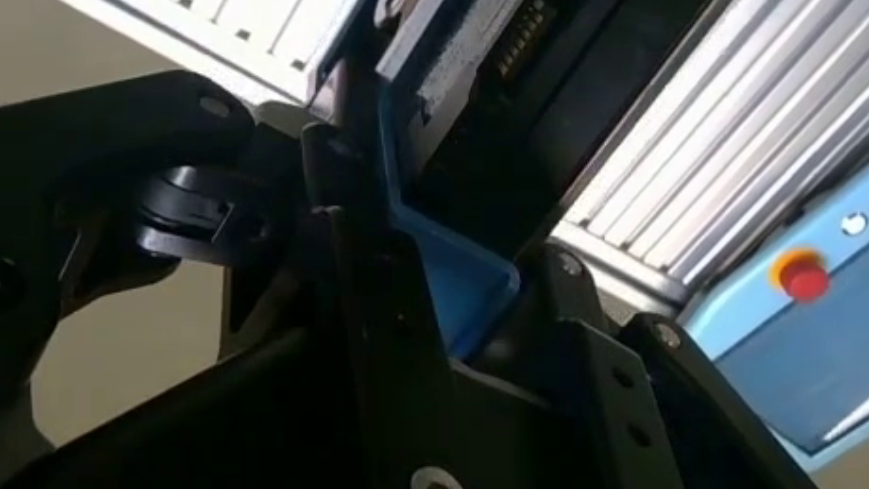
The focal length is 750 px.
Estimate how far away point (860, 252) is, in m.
0.523
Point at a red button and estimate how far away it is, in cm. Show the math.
Pixel: (801, 278)
Edge pixels: (785, 292), (823, 267)
Size in pixels = sqrt((823 - 785)^2 + (292 - 267)^2) = 45 px
Actual size: about 3.0 cm
Depth = focal length * actual size / size in pixels = 750 * 3.0 / 45 = 50.0 cm
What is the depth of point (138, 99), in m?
0.099
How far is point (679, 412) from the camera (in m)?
0.103
